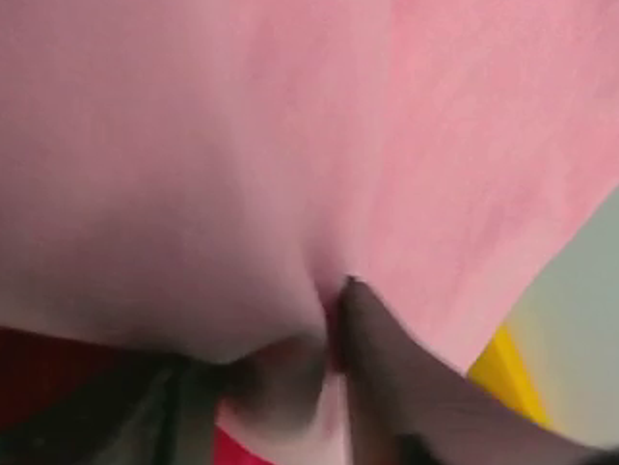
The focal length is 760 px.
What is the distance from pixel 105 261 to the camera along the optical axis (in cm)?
10.0

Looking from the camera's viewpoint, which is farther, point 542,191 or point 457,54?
point 542,191

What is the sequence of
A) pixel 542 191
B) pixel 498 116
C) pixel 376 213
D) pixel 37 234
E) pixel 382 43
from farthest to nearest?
pixel 542 191, pixel 498 116, pixel 376 213, pixel 382 43, pixel 37 234

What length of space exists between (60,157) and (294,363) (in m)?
0.06

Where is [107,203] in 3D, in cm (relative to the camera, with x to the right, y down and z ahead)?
(-2.6, -0.4, 9.6)

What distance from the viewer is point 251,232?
0.379 feet

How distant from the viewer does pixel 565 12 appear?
172 millimetres

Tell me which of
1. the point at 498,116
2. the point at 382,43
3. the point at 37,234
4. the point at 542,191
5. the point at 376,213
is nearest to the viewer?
the point at 37,234

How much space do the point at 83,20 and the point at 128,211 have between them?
0.99 inches

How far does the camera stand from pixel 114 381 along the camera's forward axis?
0.10 m

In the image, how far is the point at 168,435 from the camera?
0.266 ft

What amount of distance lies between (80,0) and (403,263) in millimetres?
104

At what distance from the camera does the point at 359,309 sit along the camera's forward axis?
126mm

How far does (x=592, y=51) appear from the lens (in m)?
0.18

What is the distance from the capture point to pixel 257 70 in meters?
0.11

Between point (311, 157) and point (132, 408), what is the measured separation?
5.7 cm

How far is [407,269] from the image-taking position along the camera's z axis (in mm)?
173

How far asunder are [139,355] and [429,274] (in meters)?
0.09

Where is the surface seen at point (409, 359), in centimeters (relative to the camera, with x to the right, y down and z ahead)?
(1.3, 1.7, 10.3)

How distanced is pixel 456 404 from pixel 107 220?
49 mm

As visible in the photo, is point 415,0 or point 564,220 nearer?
point 415,0

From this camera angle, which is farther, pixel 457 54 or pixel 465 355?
pixel 465 355

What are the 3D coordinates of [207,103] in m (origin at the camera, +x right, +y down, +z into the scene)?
(-0.014, -0.018, 0.104)
